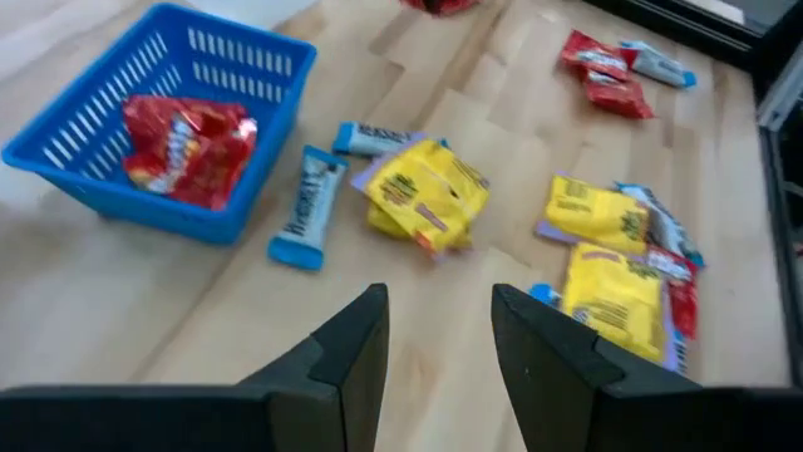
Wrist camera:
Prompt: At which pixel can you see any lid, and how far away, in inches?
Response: No lid in view, so I can't say.

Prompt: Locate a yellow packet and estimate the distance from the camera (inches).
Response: 424,195, 10.6 inches

